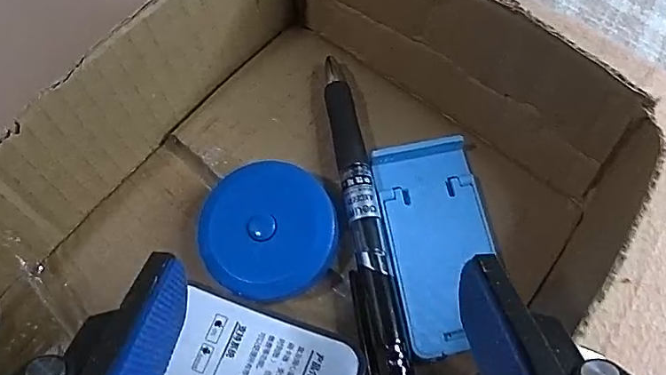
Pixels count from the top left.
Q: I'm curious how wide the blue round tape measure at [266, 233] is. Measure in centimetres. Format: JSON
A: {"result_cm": 5.0}
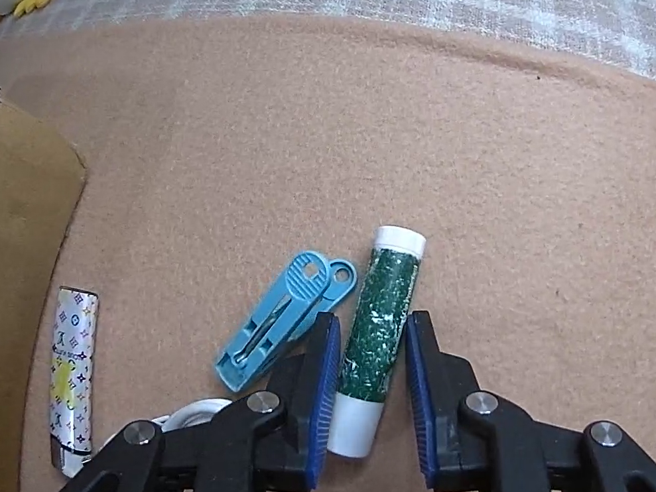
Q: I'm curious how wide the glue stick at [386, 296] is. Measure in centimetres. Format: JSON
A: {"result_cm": 1.4}
